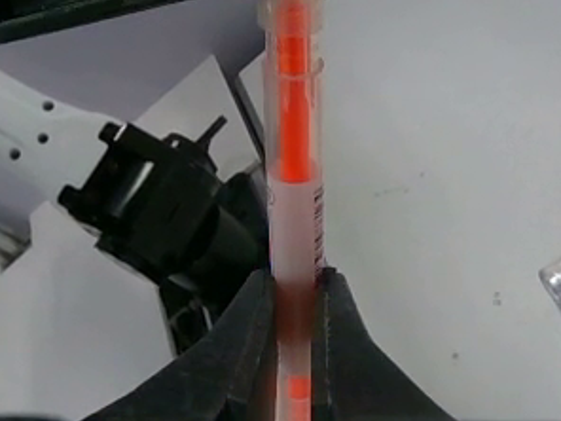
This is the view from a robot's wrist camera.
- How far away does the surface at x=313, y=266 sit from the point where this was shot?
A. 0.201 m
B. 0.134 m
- B. 0.134 m
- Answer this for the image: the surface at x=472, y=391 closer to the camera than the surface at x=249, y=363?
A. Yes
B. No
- B. No
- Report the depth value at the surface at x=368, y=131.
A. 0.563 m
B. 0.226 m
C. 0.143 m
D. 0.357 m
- A. 0.563 m
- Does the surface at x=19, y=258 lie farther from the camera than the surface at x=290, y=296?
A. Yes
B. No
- A. Yes
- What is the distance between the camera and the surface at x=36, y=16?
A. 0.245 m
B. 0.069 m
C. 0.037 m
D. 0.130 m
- D. 0.130 m
